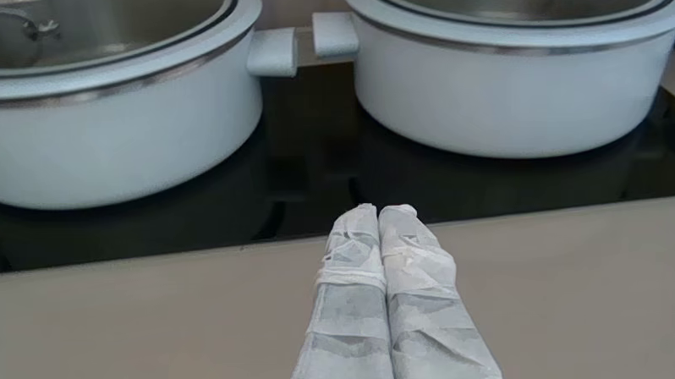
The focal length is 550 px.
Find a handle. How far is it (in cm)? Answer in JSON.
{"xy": [336, 41], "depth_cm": 55.3}
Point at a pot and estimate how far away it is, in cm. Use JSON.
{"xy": [80, 86], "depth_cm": 41.9}
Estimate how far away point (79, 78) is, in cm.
41.8
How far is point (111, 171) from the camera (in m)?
0.485
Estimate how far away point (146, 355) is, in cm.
37.5
